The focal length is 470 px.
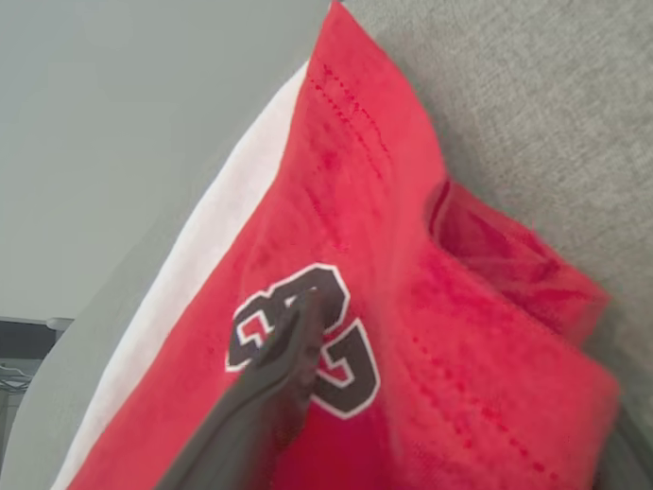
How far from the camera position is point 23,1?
0.494m

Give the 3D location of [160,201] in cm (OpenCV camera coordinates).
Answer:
(-26.4, -6.8, 81.3)

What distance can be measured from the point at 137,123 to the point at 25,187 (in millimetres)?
219

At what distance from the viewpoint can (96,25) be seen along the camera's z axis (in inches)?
20.59

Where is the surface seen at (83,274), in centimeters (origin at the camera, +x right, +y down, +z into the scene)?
(-46.6, 6.0, 99.6)

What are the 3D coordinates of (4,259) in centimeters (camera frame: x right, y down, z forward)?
(-55.8, 2.7, 91.3)

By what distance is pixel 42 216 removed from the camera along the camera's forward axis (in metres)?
0.812

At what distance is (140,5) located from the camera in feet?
1.663

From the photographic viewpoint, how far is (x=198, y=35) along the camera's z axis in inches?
21.43

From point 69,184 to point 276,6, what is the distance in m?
0.427

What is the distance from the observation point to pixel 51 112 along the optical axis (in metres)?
0.622

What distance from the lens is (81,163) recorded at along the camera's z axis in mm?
711

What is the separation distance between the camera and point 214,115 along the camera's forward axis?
653 mm

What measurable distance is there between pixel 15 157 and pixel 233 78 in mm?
317

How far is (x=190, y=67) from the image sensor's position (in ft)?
1.913
